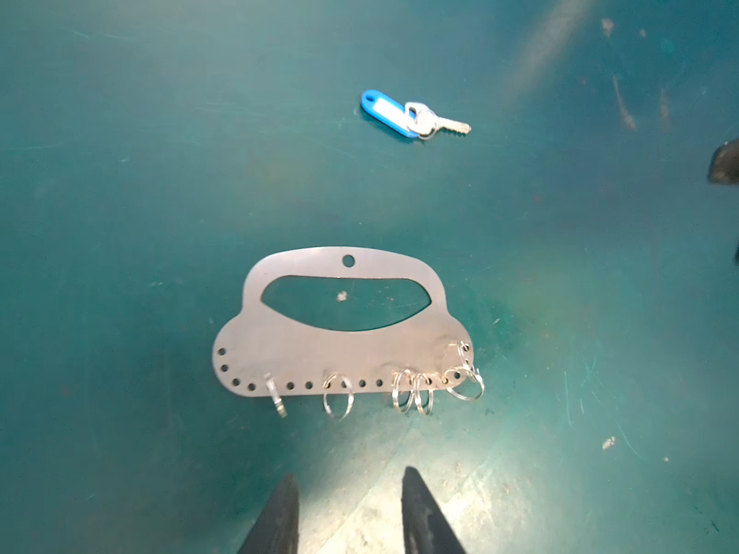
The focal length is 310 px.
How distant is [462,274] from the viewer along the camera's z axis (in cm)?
21.2

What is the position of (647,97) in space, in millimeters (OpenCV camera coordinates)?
(253, -152, 321)

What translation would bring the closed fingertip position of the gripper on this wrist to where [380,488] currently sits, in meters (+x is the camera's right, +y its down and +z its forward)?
(0.013, 0.046, 0.068)

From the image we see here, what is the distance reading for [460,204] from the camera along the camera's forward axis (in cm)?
22.9

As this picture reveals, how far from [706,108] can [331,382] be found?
16.99 inches

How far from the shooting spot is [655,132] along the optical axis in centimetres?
30.7

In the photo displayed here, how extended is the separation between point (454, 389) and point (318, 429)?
8.3 cm

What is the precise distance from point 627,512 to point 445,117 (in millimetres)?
273

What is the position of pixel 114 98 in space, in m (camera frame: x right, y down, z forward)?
(-0.156, -0.101, 0.189)

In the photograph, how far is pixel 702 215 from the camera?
288 millimetres

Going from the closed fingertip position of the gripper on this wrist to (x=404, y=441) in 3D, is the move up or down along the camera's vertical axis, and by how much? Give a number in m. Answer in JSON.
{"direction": "down", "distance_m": 0.027}

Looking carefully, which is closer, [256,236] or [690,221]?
[256,236]

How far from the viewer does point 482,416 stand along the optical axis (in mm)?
184

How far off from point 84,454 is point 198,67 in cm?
22.2

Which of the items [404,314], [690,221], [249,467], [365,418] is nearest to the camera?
[249,467]

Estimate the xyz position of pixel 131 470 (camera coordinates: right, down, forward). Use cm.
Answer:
(-11.3, 8.5, 13.2)

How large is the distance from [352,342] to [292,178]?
4.15 inches

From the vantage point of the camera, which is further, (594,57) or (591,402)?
(594,57)

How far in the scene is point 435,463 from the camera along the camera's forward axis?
0.169 m

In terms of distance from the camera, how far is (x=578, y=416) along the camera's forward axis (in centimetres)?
20.1

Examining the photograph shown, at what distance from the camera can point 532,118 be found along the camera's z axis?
0.275m

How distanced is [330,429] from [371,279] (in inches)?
3.32

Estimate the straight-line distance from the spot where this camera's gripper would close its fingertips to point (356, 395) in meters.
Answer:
0.080

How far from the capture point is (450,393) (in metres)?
0.184

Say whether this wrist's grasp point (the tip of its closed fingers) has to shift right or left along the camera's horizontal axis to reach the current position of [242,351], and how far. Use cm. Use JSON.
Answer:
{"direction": "left", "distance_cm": 6.2}

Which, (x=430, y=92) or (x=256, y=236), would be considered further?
(x=430, y=92)

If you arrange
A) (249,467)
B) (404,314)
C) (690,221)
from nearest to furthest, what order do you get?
(249,467) → (404,314) → (690,221)
